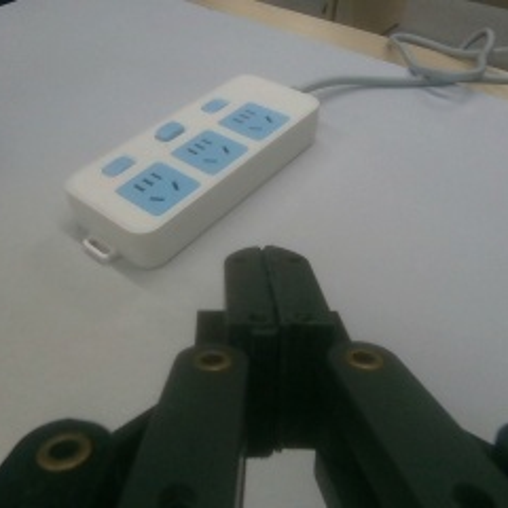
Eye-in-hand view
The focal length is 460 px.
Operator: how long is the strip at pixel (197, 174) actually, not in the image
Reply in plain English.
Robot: End to end, the strip at pixel (197, 174) spans about 0.174 m.
